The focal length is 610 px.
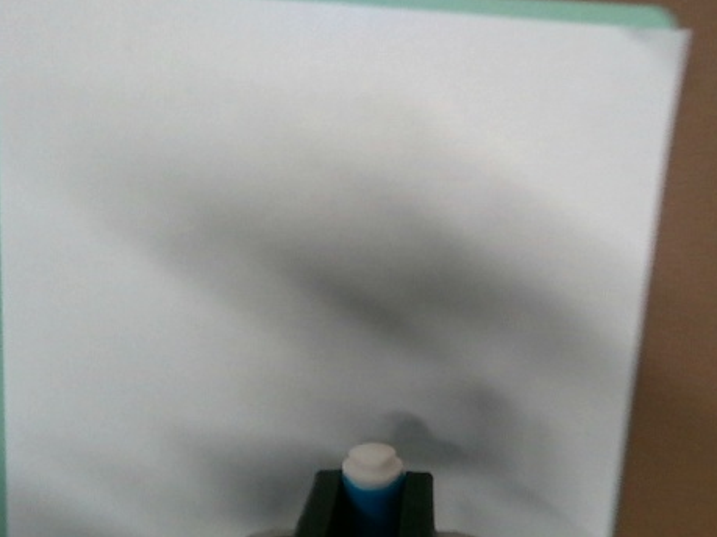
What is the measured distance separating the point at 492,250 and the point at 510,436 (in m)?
0.063

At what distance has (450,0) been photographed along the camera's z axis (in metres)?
0.181

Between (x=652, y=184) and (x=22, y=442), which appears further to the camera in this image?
(x=22, y=442)

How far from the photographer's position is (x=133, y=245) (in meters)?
0.203

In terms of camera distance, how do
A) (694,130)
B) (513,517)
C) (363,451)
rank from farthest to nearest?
1. (513,517)
2. (694,130)
3. (363,451)

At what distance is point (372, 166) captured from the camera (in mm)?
190

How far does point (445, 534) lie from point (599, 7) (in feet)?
0.507

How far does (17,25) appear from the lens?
19.8cm

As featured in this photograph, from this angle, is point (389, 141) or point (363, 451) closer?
point (363, 451)

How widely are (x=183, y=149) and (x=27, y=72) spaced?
0.053m

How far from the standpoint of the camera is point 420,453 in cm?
20.1

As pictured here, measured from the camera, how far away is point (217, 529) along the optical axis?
0.698ft

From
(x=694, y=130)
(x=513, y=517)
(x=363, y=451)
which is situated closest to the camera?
(x=363, y=451)

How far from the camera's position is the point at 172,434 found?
210 mm

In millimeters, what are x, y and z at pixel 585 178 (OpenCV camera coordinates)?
(70, -28, 183)

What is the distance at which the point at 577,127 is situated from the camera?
0.181m

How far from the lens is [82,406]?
212mm

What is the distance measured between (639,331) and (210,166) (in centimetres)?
14.7

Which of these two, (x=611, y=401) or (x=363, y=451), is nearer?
(x=363, y=451)

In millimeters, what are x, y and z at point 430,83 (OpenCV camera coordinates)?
(22, -56, 185)

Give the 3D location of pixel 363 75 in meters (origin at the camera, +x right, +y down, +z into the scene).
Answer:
(0.002, -0.059, 0.187)

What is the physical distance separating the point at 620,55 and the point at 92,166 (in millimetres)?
167

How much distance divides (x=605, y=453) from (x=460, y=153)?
110 millimetres
